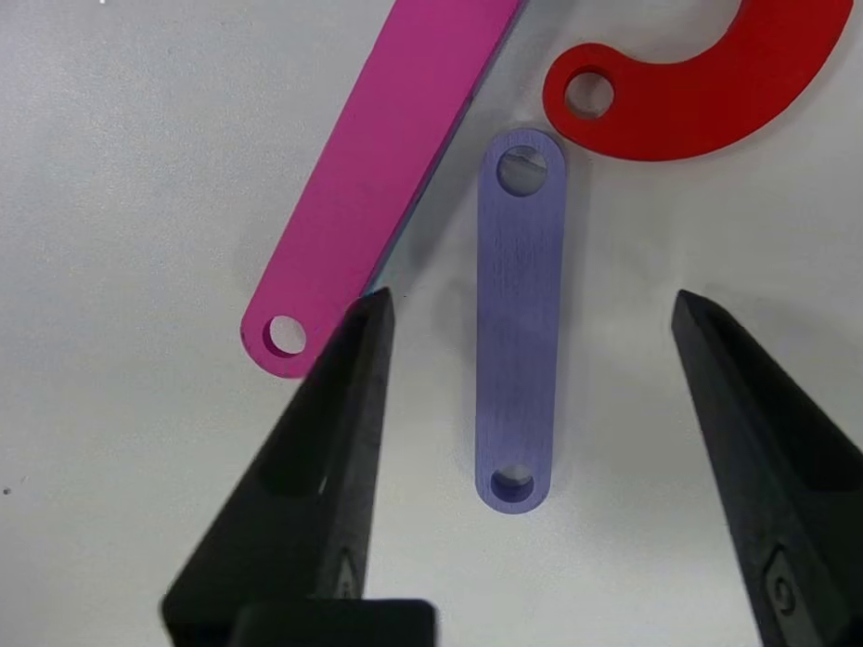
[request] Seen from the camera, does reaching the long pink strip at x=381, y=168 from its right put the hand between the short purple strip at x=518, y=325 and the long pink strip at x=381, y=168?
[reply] yes
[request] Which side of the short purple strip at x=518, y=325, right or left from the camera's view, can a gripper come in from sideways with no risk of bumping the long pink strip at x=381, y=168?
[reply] right
